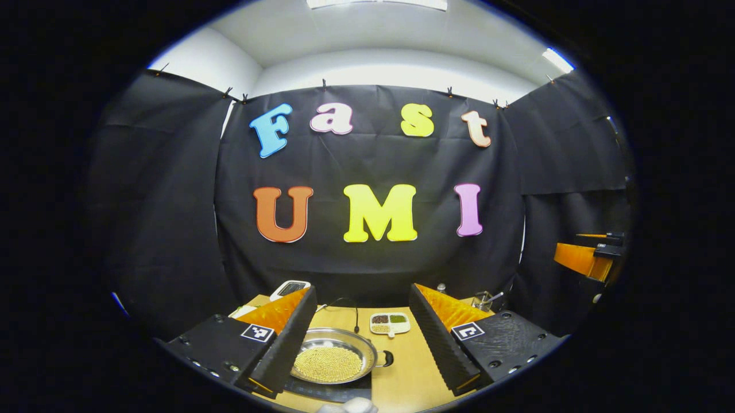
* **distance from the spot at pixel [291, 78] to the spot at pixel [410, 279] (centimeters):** 162.5
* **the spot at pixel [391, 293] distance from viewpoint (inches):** 31.8
